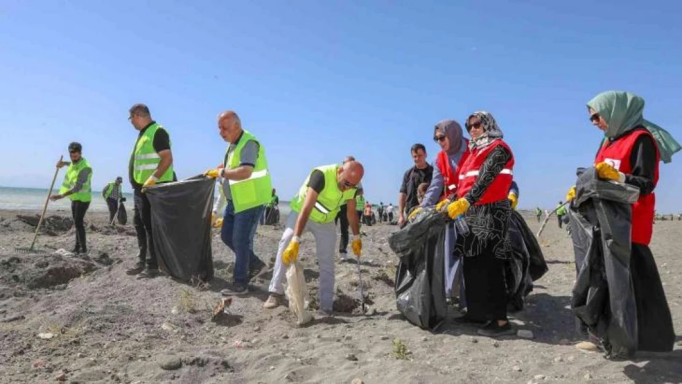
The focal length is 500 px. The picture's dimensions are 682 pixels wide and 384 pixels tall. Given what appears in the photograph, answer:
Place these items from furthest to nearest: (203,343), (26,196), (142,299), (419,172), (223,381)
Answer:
1. (26,196)
2. (419,172)
3. (142,299)
4. (203,343)
5. (223,381)

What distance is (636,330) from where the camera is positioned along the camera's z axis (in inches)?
110

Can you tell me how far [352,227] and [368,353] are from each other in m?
1.39

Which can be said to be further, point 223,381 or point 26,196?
point 26,196

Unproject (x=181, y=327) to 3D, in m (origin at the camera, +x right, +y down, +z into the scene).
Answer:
(-1.26, 1.07, 3.98)

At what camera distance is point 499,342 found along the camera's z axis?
347cm

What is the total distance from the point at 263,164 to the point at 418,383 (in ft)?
10.2

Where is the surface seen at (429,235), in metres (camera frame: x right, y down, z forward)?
(0.66, 0.32, 3.75)

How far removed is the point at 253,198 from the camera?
4977 mm

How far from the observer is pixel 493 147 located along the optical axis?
3.60 meters

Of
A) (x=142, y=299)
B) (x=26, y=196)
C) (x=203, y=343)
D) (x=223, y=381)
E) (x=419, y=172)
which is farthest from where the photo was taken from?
(x=26, y=196)

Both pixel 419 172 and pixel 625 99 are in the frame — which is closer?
pixel 625 99

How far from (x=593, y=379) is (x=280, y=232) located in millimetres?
11018

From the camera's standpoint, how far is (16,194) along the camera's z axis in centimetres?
6438

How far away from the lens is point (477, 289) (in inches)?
145

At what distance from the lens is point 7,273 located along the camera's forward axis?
5.62 m

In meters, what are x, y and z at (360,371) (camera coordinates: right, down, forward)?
(0.11, 1.02, 2.88)

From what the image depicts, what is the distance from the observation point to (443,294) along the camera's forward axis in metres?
3.76

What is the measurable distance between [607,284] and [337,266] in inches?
176

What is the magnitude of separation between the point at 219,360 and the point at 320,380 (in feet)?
2.27

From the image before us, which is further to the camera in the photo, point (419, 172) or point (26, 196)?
point (26, 196)

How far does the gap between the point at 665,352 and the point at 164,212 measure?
4584 mm

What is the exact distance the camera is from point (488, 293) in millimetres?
3660
